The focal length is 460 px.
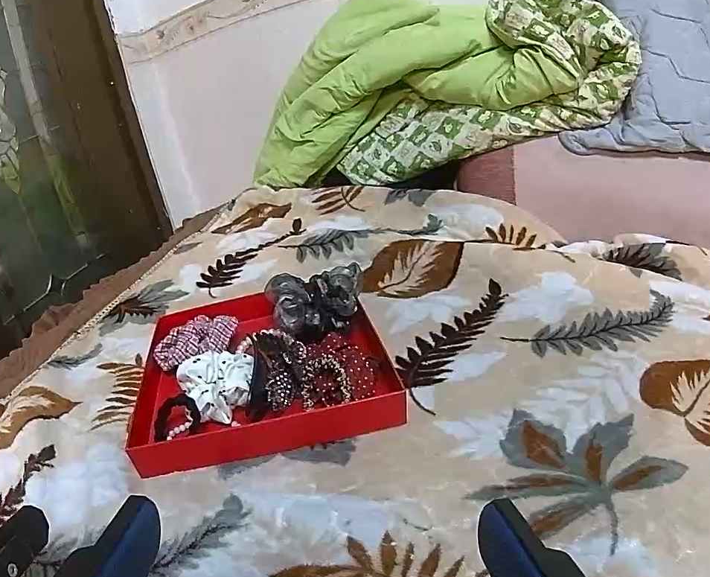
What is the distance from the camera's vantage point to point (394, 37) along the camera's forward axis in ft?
2.361

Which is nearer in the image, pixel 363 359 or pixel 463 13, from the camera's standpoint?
pixel 363 359

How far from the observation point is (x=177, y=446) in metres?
0.326

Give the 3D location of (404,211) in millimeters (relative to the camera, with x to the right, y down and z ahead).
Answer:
(78, -123, 718)

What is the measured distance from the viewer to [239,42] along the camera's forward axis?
1010mm

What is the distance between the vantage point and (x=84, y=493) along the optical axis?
30.3 centimetres

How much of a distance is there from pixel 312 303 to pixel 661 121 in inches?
23.03

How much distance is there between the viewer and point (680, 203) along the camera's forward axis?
0.556 metres

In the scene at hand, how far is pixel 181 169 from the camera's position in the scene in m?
1.253

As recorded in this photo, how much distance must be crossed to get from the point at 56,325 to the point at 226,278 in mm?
300

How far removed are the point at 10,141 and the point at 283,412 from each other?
0.946m

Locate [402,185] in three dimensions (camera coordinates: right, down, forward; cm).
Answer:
(8.3, -18.1, 78.5)

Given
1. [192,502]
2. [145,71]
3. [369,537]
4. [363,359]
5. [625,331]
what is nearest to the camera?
[369,537]

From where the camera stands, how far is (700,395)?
33.7cm

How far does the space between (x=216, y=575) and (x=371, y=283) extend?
41.7 cm

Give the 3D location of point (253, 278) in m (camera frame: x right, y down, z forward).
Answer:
(-0.149, -0.017, 0.666)

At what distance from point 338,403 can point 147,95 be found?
1.141 metres

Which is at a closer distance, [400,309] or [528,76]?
[400,309]

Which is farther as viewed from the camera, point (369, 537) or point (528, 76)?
point (528, 76)

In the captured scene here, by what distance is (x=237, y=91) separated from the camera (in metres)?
1.082

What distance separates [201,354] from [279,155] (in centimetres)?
52.3

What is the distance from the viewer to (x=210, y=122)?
3.784ft

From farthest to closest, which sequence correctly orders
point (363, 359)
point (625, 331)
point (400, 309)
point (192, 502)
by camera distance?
point (400, 309)
point (625, 331)
point (363, 359)
point (192, 502)
